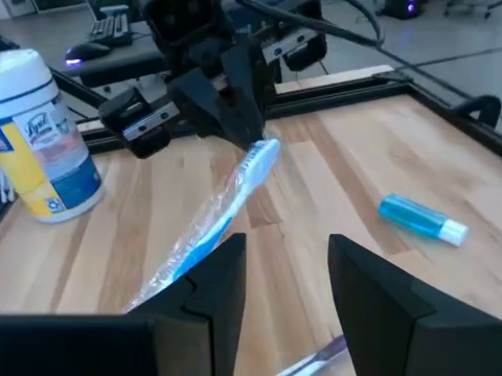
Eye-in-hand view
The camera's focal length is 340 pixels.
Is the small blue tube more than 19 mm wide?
Yes
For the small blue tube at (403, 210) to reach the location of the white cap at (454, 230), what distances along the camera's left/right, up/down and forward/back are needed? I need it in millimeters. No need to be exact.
Right: 39 mm / down: 19 mm / back: 34 mm
